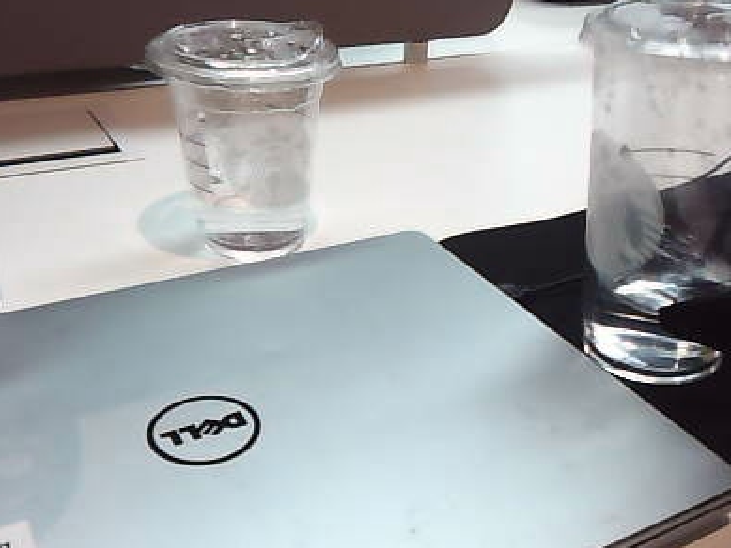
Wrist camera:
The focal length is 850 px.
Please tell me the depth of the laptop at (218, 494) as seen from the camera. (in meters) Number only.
0.287
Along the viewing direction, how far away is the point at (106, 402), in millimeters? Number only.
331
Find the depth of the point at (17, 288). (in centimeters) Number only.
44.5
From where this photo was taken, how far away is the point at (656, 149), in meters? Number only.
0.322
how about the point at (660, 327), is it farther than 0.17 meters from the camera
yes
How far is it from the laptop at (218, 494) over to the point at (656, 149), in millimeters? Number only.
204
